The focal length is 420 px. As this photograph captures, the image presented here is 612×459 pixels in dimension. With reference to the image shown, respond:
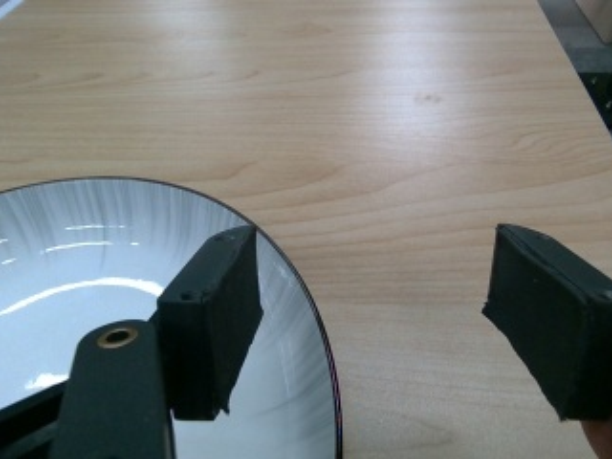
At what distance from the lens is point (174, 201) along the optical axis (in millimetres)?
156

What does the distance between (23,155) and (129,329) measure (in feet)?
0.797

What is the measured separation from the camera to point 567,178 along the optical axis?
19.8cm

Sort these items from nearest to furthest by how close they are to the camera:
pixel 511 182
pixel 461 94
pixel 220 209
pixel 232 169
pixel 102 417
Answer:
pixel 102 417
pixel 220 209
pixel 511 182
pixel 232 169
pixel 461 94

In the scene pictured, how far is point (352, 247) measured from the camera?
0.619 feet

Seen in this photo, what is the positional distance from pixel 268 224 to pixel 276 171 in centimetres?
3.8

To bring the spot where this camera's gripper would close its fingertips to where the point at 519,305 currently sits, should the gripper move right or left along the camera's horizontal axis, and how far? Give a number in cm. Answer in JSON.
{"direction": "right", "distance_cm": 2.7}

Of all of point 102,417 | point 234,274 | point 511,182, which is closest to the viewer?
point 102,417

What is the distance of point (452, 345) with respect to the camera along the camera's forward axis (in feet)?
0.504

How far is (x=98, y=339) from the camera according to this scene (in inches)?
2.70

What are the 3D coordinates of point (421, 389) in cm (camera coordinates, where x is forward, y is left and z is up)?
(14.5, -4.1, -5.7)

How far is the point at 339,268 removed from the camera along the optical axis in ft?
0.597

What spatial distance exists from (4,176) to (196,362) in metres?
0.240

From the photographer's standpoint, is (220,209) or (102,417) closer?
(102,417)

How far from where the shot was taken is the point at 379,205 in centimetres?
20.3

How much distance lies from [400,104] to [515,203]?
0.324 ft

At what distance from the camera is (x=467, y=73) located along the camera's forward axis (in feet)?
0.879

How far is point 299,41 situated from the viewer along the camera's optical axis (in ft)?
1.049

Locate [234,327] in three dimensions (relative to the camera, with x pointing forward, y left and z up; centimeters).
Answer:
(8.3, 1.4, -1.9)

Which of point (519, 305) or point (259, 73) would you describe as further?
point (259, 73)

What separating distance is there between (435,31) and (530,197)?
179 mm

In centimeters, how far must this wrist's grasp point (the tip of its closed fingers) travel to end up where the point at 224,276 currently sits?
4.7

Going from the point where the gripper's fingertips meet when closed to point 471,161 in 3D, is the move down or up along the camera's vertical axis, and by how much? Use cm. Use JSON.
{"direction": "up", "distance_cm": 4.3}

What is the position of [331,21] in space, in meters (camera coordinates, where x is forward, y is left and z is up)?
(0.335, -0.021, 0.168)

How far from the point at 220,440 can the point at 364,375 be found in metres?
0.053

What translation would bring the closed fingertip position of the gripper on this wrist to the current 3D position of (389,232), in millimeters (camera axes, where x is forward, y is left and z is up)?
(80, -20, 5)

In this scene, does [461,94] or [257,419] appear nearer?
[257,419]
